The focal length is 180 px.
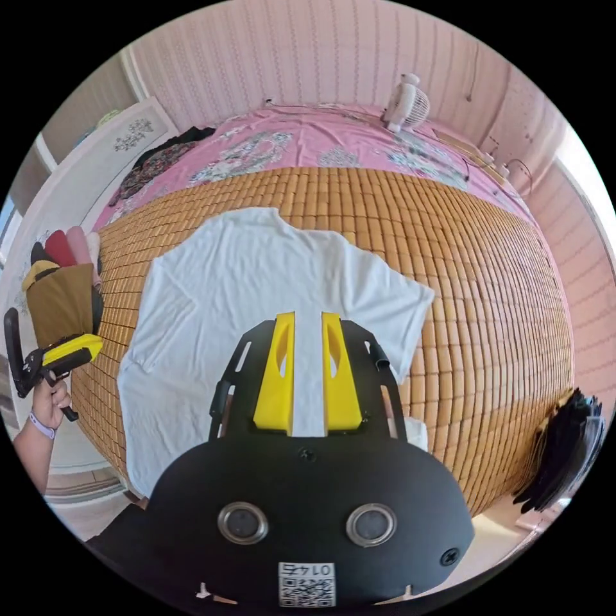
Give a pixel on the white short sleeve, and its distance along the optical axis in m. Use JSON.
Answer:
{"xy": [256, 289], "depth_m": 0.266}

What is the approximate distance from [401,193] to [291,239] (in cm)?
27.8

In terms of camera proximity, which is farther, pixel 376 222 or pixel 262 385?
pixel 376 222

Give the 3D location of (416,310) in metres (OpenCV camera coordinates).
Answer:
(0.158, -0.005, 0.235)

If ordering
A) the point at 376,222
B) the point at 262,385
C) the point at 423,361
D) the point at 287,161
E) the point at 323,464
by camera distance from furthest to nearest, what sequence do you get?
1. the point at 287,161
2. the point at 376,222
3. the point at 423,361
4. the point at 262,385
5. the point at 323,464

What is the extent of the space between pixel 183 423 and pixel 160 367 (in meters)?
0.098

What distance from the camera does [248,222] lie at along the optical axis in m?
0.301

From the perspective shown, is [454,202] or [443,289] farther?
[454,202]

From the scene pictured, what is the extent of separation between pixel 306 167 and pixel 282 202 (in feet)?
0.491

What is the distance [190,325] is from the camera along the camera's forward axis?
0.253 m

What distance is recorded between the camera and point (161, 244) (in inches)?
12.74

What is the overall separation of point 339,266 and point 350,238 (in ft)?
0.209

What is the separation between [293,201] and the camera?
1.044 ft

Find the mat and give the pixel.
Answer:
[487,269]

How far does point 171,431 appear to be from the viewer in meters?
0.197

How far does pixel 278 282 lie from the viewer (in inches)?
10.44

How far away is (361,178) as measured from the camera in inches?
13.10

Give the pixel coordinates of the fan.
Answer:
[407, 103]

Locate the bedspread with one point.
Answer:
[308,137]

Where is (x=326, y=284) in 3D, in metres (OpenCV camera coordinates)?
(0.026, -0.041, 0.255)

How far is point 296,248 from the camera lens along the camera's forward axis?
279 millimetres
